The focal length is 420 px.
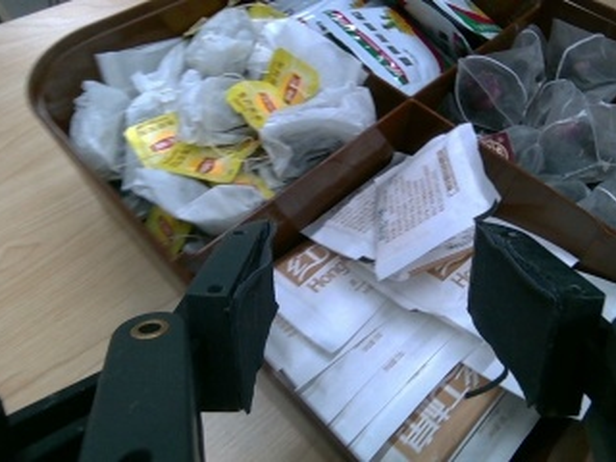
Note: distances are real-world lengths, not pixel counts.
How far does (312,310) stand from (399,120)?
0.096m

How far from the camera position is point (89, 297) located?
19.5 cm

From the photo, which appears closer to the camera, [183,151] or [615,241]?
[615,241]

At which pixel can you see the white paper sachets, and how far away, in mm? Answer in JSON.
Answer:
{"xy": [382, 318], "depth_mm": 155}

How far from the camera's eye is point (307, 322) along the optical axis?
0.517ft

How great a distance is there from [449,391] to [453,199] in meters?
0.068

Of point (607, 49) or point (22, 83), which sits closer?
point (607, 49)

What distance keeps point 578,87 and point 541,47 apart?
0.039 metres

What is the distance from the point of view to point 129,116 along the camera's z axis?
207 mm

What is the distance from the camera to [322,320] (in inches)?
6.20

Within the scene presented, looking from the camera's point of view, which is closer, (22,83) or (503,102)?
(503,102)

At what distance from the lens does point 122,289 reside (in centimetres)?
19.7

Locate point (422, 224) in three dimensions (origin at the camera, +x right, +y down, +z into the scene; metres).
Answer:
(0.043, -0.002, 0.153)

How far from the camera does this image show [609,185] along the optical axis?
174mm

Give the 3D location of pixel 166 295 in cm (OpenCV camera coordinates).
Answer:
(-6.4, 2.9, 19.5)

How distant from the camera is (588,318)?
66 mm

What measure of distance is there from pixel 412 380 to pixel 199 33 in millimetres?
177

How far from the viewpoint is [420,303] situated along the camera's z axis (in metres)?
0.151
